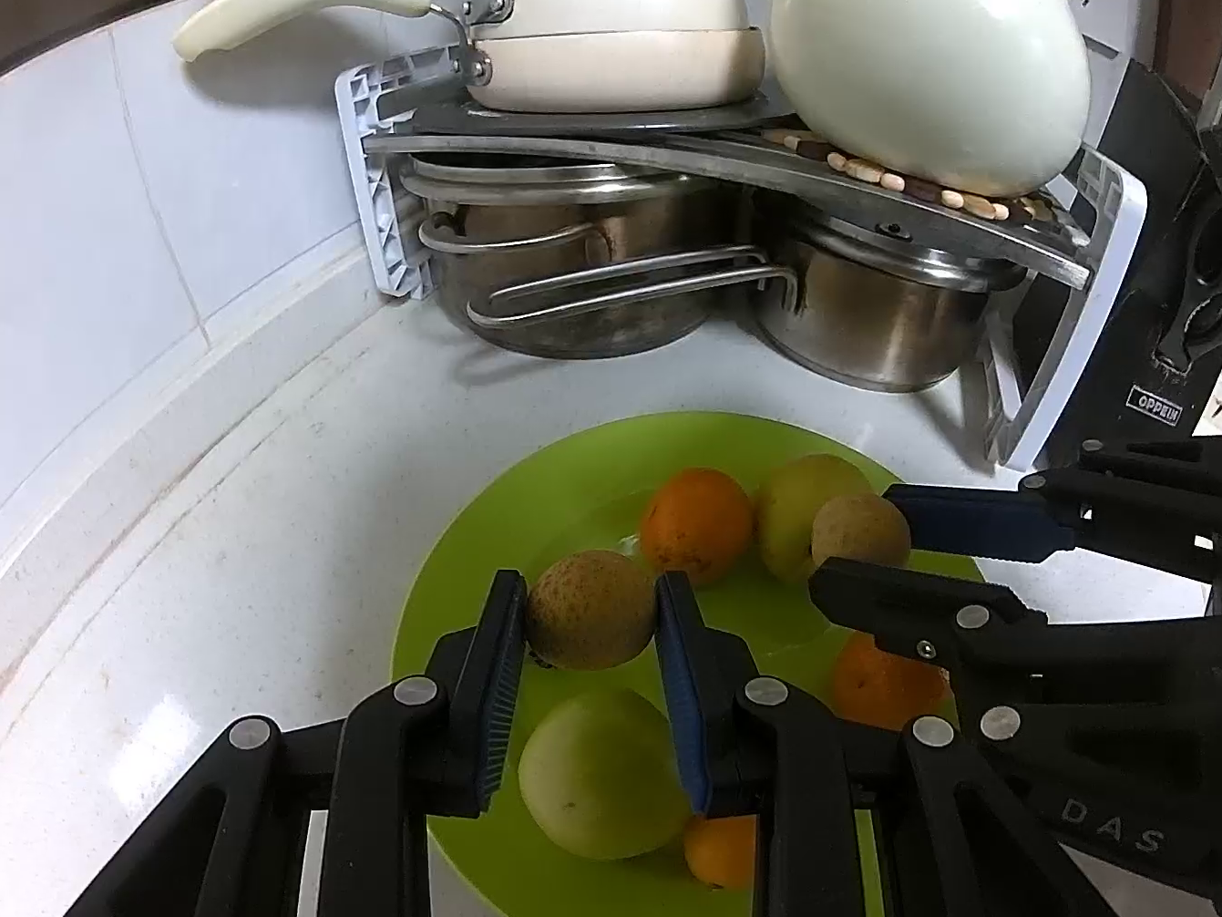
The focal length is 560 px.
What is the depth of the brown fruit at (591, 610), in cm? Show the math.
True size ~ 2.5 cm
Edges: (591, 550), (591, 671)
Size in the image = 671 - 550 = 121 px
Distance = focal length * true size / size in the image = 560 * 2.5 / 121 = 11.6 cm
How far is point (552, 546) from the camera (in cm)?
21.8
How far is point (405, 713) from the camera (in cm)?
7.2
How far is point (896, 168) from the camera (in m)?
0.184
